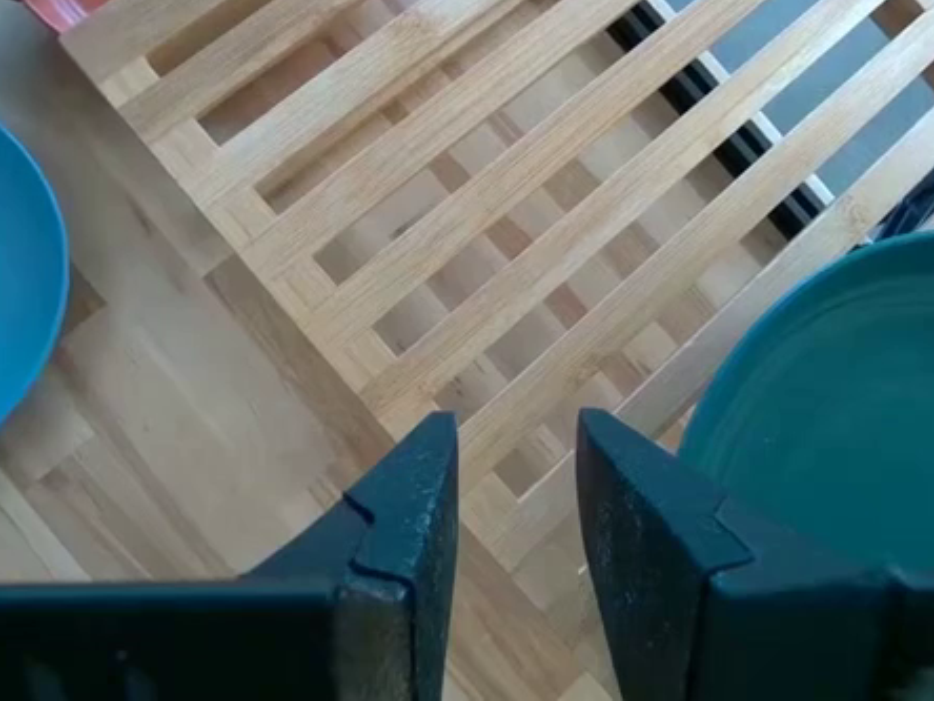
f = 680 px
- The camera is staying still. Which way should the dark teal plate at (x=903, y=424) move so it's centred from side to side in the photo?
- left
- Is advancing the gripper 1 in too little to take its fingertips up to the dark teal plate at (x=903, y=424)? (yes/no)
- yes
